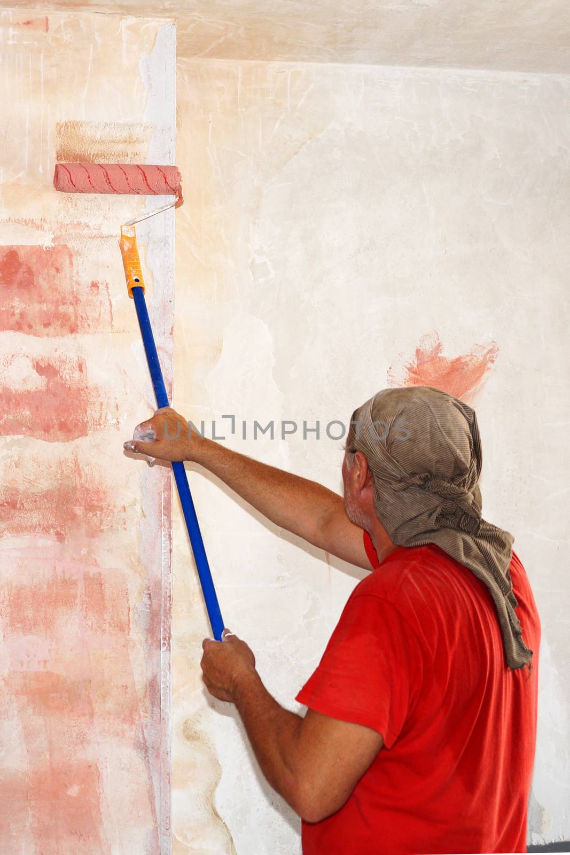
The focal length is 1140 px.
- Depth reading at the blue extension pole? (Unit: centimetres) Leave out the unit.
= 212
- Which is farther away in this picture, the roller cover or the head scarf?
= roller cover
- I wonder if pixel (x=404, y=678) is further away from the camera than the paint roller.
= nope
